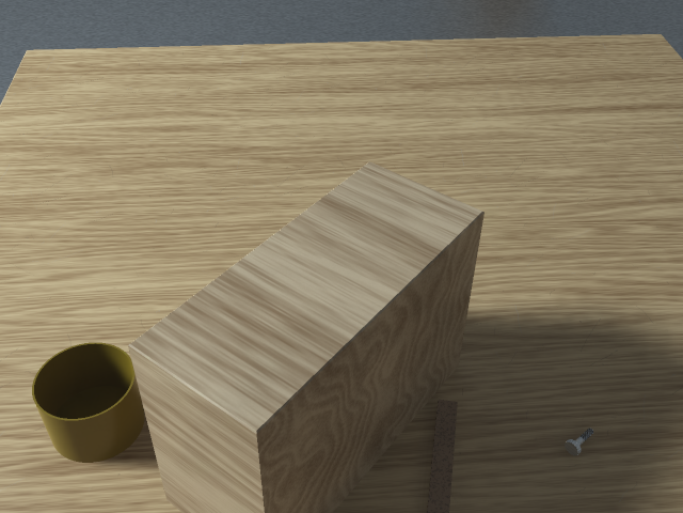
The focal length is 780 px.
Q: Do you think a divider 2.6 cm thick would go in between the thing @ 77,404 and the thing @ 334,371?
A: Yes.
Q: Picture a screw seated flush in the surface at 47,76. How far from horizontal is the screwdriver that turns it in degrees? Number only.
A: 90
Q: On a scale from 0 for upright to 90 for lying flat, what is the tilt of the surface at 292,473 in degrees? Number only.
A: 0
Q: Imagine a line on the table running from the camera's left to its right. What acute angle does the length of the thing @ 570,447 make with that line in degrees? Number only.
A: 41
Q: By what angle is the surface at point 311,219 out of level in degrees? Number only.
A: 0
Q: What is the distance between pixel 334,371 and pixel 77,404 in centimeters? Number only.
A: 20.8
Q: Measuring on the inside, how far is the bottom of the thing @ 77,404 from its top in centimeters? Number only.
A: 3.8
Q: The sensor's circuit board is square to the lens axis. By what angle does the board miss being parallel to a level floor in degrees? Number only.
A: 49
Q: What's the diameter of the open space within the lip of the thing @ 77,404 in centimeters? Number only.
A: 5.5
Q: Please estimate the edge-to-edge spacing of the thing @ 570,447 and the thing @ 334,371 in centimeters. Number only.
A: 8.1
